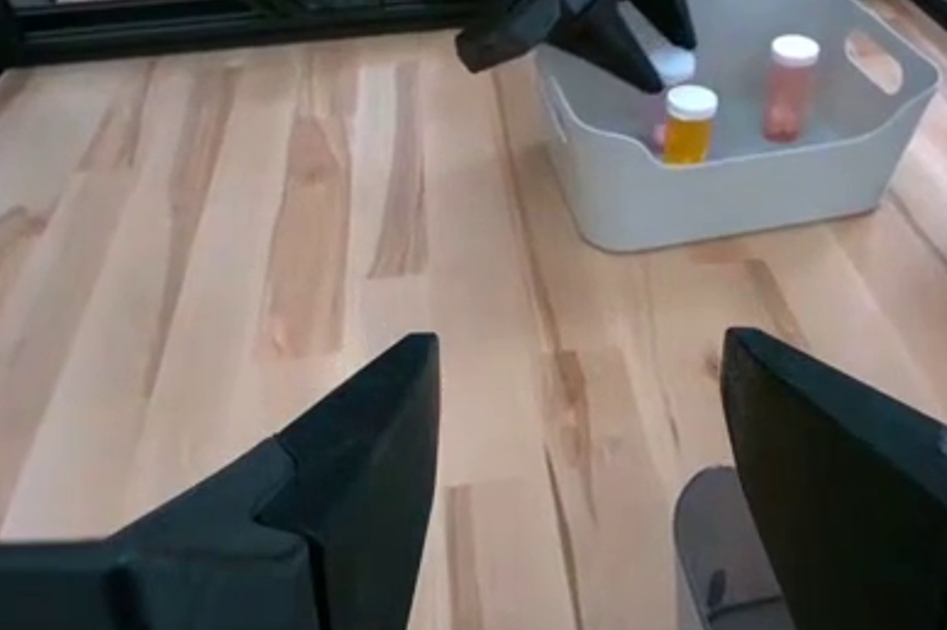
Relative to my fingertips, how far to the side is the white cap near (691, 98), in centimeters? No need to be exact.
Right 8 centimeters
Relative to my gripper, is the small medicine bottle near (796, 50) on the left or the right?
Right
how far do the fingers have to go forward to get to the small medicine bottle near (796, 50)
Give it in centimeters. No need to be exact.
Roughly 37 centimeters
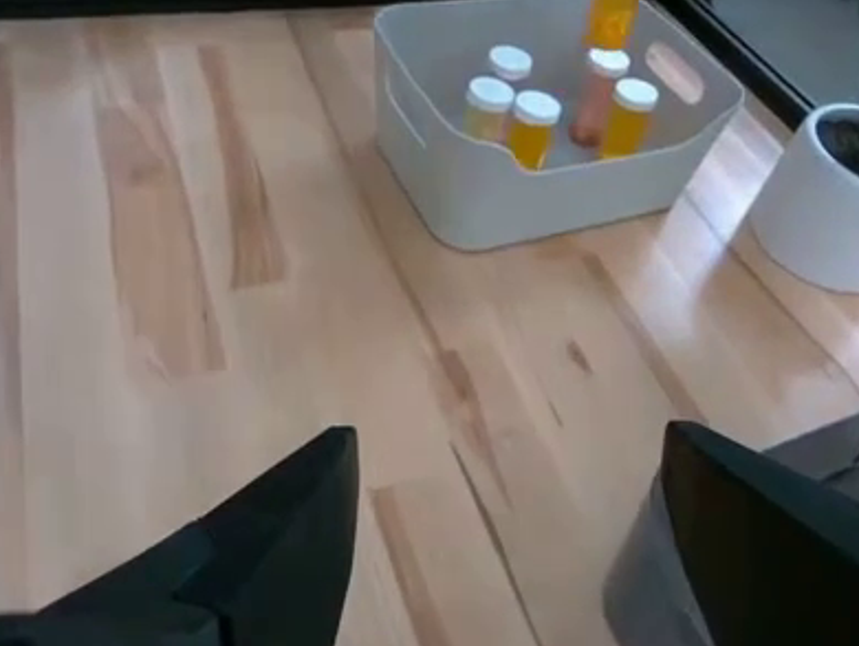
Relative to my fingertips, how far to the side is the white-capped amber medicine bottle near (538, 109), in centimeters? No need to be exact.
Right 4 centimeters
Relative to my gripper, is the plant pot near (842, 230) on the left or the right?
Right
how far do the fingers have to go forward to get to the plant pot near (842, 230)
Give it in centimeters. No need to be exact.
Roughly 31 centimeters
